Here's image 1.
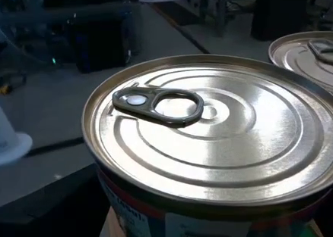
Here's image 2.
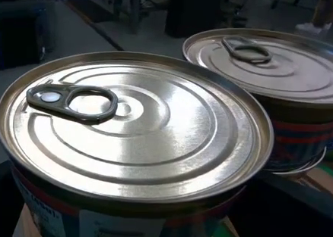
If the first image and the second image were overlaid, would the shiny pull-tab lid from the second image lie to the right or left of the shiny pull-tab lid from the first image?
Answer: Left.
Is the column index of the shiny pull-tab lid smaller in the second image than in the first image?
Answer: Yes.
